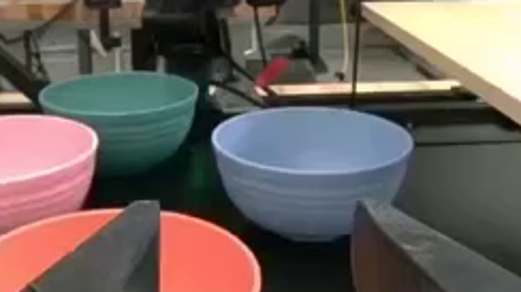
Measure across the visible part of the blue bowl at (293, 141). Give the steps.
True size: about 12.7 cm
Edge pixels: (220, 174), (404, 174)
Size in the image = 404 - 220 = 184 px
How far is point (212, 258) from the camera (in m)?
0.377
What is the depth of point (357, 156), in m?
0.562
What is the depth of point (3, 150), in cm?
57.7
